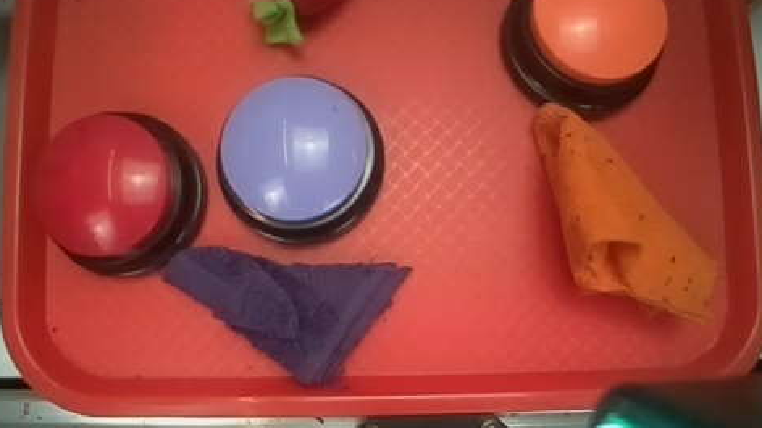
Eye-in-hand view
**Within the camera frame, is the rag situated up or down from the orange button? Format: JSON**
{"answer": "down"}

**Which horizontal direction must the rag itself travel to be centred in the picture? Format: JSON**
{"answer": "left"}

